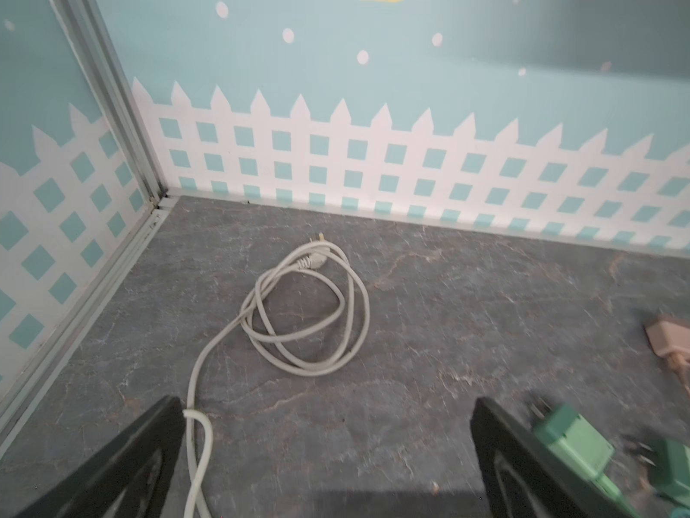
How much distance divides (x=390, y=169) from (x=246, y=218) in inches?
9.67

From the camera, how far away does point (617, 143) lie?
0.431 metres

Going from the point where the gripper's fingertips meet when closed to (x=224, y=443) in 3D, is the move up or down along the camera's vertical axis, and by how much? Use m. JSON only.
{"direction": "down", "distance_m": 0.114}

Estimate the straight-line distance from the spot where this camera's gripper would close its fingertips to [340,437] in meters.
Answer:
0.221

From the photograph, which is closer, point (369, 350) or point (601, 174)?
point (369, 350)

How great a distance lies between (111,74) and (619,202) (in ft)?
2.567

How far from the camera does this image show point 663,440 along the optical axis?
0.306 metres

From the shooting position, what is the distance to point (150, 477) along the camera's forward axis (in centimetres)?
7.9

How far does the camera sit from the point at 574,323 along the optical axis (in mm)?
401

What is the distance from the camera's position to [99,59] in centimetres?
35.0

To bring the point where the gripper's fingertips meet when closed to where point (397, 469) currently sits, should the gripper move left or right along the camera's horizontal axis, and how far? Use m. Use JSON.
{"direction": "right", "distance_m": 0.055}

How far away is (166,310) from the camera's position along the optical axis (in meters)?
0.342

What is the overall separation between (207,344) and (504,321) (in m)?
0.363

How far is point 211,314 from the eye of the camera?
13.68 inches

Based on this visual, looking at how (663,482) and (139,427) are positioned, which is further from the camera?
(663,482)

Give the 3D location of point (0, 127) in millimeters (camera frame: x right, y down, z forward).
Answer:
(-358, -127, 270)

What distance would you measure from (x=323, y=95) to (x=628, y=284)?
1.674 feet

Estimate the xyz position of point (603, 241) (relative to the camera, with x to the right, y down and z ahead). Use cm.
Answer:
(44.9, -2.9, 54.2)

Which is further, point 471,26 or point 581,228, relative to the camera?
point 581,228

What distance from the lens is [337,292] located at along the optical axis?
1.243ft

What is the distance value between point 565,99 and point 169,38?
1.718ft

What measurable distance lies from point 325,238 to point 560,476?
0.393 m

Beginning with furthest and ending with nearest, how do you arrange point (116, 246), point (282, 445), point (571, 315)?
1. point (116, 246)
2. point (571, 315)
3. point (282, 445)

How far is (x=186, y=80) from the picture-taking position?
389 millimetres

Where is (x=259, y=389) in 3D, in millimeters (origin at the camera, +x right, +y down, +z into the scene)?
(-91, 127, 302)

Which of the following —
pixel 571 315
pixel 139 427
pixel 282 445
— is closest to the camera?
pixel 139 427

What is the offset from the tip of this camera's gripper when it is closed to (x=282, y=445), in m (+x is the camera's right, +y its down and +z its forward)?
(-0.052, 0.116, 0.179)
